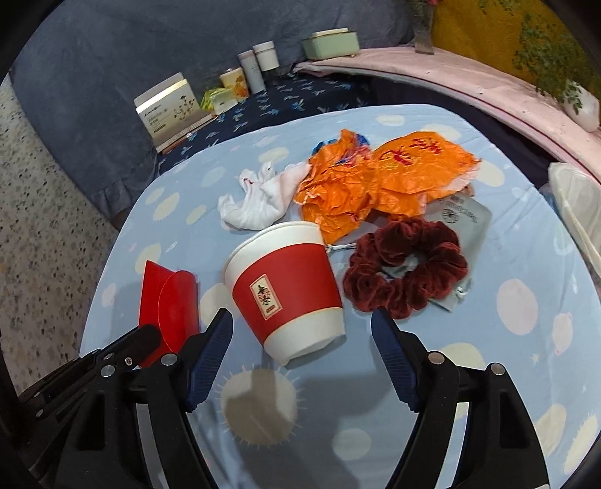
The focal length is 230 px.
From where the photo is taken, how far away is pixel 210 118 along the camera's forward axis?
2.018 ft

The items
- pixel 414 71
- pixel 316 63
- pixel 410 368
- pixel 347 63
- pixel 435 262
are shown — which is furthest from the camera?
pixel 316 63

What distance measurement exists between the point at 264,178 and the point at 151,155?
0.728 meters

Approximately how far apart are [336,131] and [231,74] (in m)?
0.629

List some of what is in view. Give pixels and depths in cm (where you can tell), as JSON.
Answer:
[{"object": "red-and-white paper cup", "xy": [289, 286]}, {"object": "crumpled orange plastic bag", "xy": [379, 181], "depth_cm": 16.6}, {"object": "dark red scrunchie", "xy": [406, 263], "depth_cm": 15.6}, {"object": "pale blue pouch", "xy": [470, 218], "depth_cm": 15.2}]

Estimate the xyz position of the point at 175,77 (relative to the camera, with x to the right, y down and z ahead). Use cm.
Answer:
(-46.0, -63.9, 57.3)

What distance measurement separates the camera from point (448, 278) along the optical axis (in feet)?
0.424

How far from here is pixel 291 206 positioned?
243mm

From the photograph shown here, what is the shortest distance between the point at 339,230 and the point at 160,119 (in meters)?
0.818

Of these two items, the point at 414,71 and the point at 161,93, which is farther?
the point at 161,93

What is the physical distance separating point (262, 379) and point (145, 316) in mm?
97

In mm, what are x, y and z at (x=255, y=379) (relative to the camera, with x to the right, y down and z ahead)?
(-34, 92, 150)

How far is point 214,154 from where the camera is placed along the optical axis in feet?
1.285

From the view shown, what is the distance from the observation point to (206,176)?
0.341m

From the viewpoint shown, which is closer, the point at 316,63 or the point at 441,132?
the point at 441,132

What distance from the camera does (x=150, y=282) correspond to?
15.3cm

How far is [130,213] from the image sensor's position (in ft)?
1.266

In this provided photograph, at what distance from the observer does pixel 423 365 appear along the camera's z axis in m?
0.069
